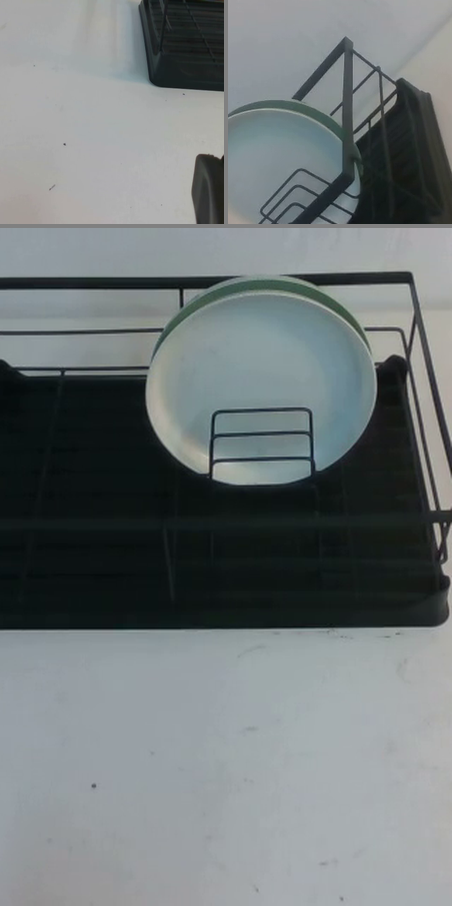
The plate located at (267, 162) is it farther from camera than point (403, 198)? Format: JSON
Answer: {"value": true}
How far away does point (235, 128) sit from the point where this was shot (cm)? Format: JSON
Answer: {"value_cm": 55.0}
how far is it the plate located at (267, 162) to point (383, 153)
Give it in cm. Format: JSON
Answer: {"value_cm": 13.3}
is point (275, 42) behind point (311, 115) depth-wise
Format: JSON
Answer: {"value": true}
